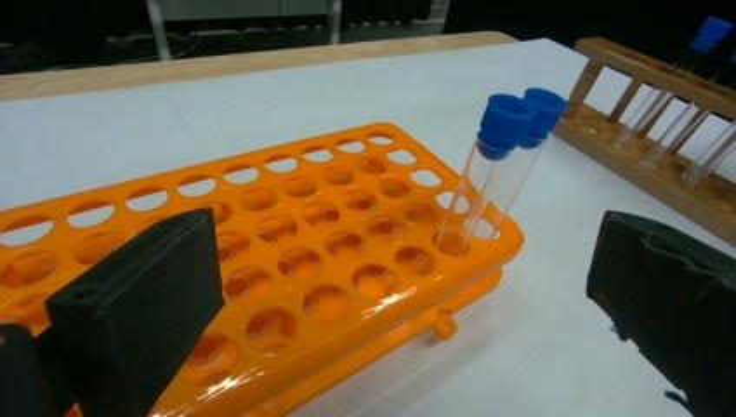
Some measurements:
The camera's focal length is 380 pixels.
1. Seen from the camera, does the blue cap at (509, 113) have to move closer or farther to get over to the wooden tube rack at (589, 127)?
farther
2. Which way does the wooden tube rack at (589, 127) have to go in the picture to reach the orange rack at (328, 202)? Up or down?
down
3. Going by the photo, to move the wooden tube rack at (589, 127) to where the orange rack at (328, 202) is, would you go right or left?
left
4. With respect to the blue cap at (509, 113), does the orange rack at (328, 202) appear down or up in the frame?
down
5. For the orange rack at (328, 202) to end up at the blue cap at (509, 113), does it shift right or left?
right
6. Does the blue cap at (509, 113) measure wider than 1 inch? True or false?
false
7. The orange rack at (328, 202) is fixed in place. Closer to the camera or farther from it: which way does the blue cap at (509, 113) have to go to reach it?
farther
